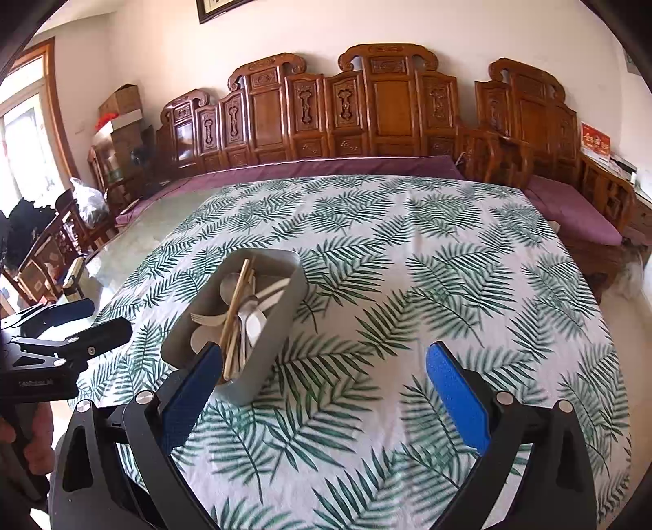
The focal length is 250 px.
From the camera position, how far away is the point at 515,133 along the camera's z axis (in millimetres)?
865

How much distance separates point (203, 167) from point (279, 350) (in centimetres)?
167.4

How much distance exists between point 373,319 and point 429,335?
74mm

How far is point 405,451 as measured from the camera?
183mm

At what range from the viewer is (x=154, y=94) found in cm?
125.5

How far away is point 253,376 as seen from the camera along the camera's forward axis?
0.233 m

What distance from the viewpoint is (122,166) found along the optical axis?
1.293 metres

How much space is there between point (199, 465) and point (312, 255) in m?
0.352

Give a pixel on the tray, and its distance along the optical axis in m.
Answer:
(284,321), 0.294 m

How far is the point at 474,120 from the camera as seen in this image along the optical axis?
950 millimetres

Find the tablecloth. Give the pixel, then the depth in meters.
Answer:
(406,265), 0.371 meters

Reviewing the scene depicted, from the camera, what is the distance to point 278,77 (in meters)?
1.076

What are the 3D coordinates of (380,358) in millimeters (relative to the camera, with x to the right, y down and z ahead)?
(62, 92, 265)

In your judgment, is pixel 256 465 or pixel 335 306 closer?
pixel 256 465

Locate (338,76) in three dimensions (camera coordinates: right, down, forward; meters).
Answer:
(0.072, -1.046, 1.020)

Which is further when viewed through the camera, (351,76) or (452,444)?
(351,76)

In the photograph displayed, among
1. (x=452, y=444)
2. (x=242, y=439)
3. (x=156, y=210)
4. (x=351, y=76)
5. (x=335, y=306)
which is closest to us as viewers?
(x=452, y=444)

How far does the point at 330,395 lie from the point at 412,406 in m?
0.086

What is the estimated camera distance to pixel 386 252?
0.401m
